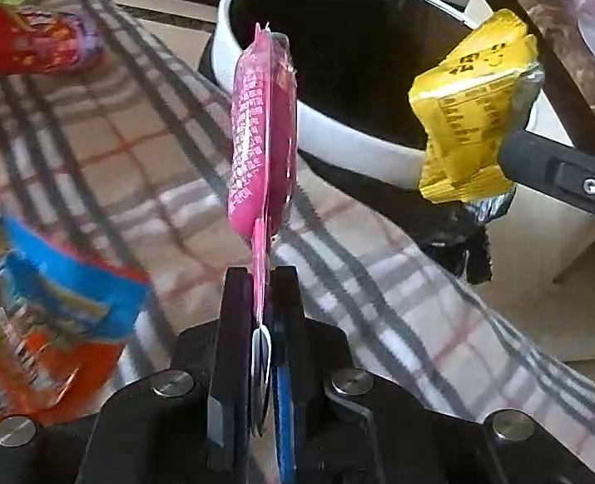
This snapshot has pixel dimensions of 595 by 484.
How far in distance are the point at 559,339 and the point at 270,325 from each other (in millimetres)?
767

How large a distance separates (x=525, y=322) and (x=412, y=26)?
0.528 m

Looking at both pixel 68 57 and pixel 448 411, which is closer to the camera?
pixel 448 411

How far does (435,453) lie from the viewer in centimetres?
6.9

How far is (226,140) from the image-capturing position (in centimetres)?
22.8

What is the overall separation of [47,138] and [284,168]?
146 mm

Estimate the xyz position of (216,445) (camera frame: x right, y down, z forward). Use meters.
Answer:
(-0.012, 0.033, 0.078)

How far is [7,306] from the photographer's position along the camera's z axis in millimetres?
138

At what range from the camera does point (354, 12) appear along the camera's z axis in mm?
364

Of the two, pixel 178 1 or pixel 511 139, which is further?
pixel 178 1

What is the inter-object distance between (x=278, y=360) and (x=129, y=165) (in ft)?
0.493

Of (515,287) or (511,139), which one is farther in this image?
(515,287)

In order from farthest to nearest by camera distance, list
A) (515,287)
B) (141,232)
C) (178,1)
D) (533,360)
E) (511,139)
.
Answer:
(178,1) → (515,287) → (533,360) → (141,232) → (511,139)

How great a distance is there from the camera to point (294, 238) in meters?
0.214

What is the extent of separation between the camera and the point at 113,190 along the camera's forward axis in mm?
208

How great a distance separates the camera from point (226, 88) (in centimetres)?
25.6

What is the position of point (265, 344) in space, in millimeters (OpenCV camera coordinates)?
(-6, 20, 101)

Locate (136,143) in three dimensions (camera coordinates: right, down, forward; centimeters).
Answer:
(-7.3, -4.3, 22.4)

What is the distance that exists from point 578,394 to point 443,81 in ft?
0.529

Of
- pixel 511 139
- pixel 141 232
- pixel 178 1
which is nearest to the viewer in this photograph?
pixel 511 139

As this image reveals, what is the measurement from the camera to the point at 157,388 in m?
0.085

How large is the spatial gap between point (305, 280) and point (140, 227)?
6.9 centimetres

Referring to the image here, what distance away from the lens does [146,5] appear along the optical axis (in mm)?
1086
